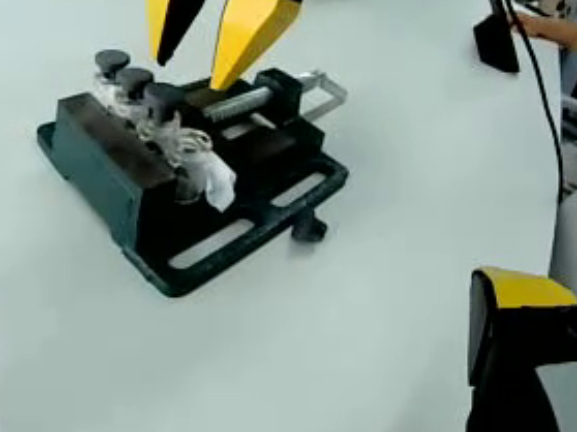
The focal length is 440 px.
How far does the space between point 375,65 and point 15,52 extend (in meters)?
0.37

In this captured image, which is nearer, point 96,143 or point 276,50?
point 96,143

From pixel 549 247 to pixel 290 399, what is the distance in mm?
235

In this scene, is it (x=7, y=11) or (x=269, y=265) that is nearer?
(x=269, y=265)

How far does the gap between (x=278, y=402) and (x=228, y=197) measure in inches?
3.67

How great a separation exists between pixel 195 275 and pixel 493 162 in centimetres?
29.3

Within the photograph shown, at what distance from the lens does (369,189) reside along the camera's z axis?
11.37 inches

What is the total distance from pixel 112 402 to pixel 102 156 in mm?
105

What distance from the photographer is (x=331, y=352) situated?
19.1 centimetres

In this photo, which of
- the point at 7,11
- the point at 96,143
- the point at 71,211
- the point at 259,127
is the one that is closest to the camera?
the point at 96,143

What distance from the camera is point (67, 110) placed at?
18.9cm

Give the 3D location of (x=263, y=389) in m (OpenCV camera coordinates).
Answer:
(-0.008, 0.072, 0.169)

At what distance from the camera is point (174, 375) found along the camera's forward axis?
0.16 m

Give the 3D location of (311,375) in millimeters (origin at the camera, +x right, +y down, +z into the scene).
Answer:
(11, 70, 180)

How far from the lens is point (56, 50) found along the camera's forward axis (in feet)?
0.99

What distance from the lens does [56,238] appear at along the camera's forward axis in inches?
7.32

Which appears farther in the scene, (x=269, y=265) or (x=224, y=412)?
(x=269, y=265)

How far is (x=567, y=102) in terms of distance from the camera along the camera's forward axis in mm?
1142

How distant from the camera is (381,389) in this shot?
183 millimetres

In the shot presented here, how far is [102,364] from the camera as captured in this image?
6.05 inches

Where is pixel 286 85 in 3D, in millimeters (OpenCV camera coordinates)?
(-1, -82, 268)

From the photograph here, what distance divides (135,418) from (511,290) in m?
0.13

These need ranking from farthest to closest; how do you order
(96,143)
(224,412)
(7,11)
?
1. (7,11)
2. (96,143)
3. (224,412)
